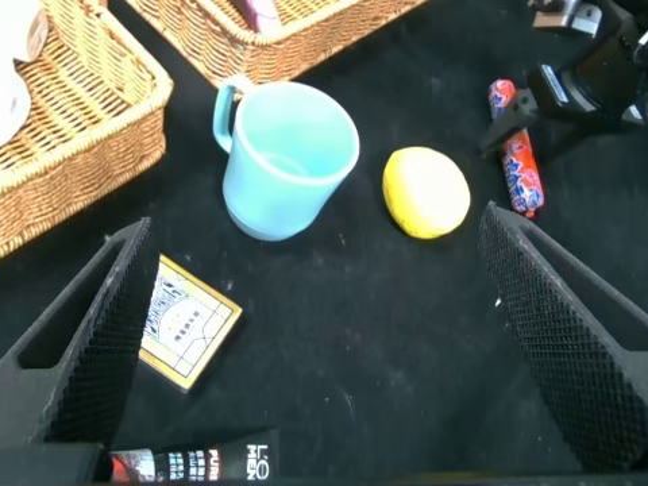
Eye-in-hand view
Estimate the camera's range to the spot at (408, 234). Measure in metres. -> approximately 0.381 m
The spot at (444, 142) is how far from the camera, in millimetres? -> approximately 451 mm
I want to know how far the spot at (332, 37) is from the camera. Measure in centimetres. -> approximately 42.6 cm
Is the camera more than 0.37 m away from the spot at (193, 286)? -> no
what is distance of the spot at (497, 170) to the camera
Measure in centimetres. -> approximately 45.6 cm
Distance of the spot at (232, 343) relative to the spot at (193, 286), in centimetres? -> approximately 4.6 cm
